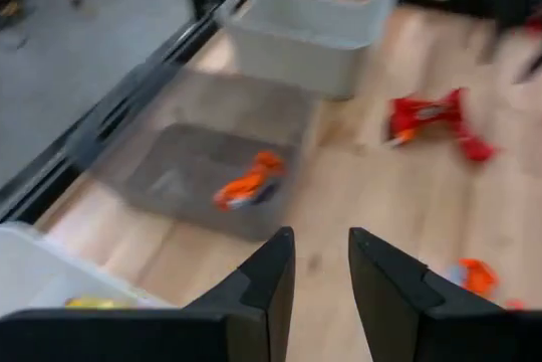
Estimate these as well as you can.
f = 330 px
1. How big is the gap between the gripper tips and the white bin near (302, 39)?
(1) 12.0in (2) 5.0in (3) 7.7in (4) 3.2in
1
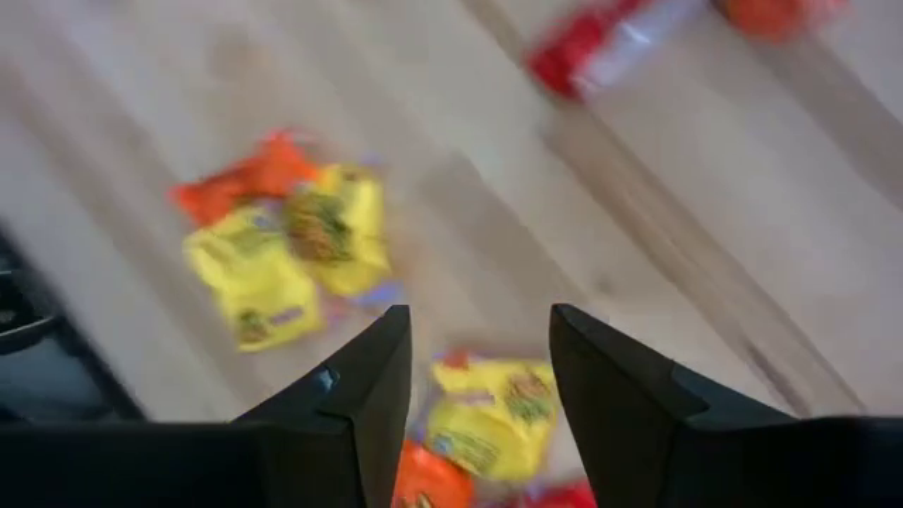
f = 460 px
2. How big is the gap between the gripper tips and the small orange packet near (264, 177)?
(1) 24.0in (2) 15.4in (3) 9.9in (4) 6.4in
4
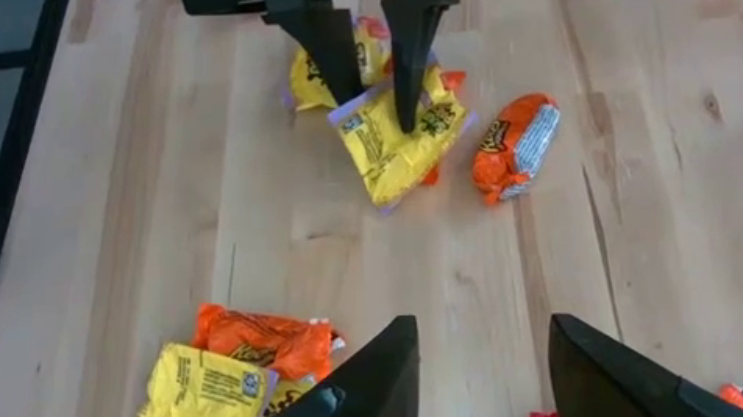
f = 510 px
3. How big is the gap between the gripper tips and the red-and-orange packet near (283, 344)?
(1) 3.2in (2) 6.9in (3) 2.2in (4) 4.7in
2
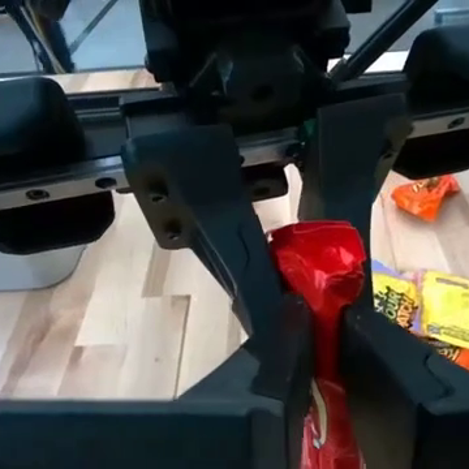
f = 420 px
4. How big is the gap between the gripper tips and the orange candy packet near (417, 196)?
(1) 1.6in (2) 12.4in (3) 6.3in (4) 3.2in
2
